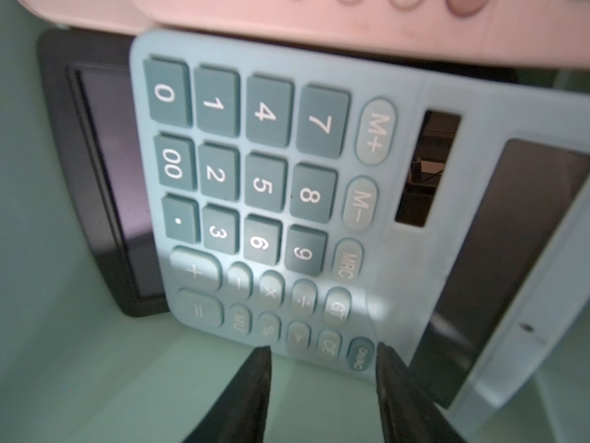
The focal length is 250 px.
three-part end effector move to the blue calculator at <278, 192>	left by 0.7 inches, up by 2.3 inches, forward by 0.6 inches
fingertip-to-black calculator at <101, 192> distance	4.4 inches
